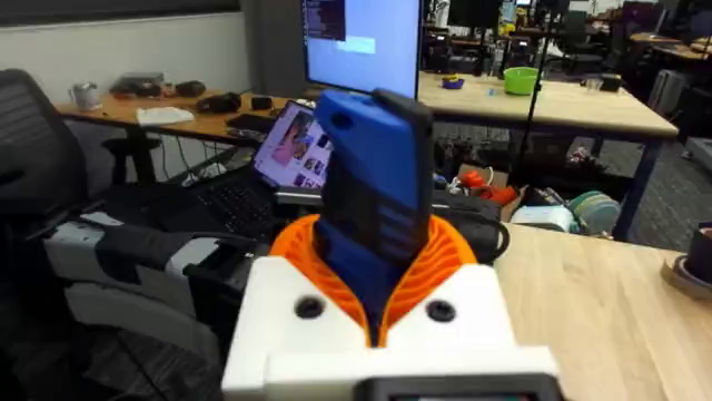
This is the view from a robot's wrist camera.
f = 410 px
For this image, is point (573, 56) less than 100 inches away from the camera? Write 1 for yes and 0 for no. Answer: 0
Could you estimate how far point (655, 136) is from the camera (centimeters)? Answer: roughly 231.7 centimeters
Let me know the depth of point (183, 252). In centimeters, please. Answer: roughly 37.7 centimeters
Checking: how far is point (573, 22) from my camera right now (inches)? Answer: roughly 228.7 inches
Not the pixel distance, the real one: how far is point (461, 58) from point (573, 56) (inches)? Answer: roughly 74.4 inches
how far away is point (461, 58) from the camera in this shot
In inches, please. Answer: roughly 199.7 inches
